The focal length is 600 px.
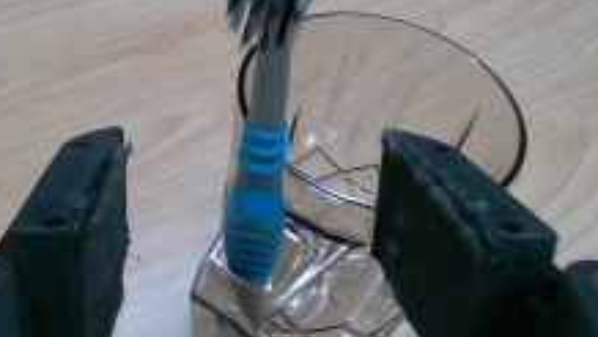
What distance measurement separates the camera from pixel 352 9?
0.371 metres

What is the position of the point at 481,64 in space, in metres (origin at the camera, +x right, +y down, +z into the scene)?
(0.052, -0.031, 0.183)

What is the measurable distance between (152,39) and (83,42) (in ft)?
0.123

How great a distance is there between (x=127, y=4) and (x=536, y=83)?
0.771ft

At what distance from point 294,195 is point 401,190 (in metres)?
0.047

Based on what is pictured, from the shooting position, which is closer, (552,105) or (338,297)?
(338,297)

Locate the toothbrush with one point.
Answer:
[270, 61]

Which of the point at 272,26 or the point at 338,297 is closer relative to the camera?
the point at 272,26

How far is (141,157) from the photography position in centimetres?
26.4

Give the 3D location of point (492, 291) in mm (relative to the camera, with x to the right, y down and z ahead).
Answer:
(23, 15, 78)

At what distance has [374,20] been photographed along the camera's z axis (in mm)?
191

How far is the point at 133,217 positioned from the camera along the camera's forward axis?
0.243 m

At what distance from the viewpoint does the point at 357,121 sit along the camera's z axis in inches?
8.22

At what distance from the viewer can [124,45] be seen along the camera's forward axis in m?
0.310

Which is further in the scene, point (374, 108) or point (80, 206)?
point (374, 108)

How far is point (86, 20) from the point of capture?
31.7cm

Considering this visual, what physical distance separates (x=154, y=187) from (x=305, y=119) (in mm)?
84

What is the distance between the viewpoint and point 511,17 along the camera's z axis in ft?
1.298

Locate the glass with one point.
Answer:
[374,105]
